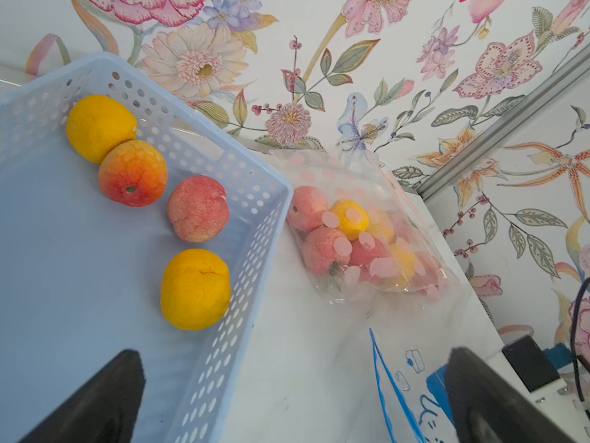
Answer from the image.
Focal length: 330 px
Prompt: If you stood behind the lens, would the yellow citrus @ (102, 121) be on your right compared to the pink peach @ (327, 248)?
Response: no

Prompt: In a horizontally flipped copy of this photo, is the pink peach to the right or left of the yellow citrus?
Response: left

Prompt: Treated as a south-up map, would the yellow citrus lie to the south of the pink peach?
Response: yes

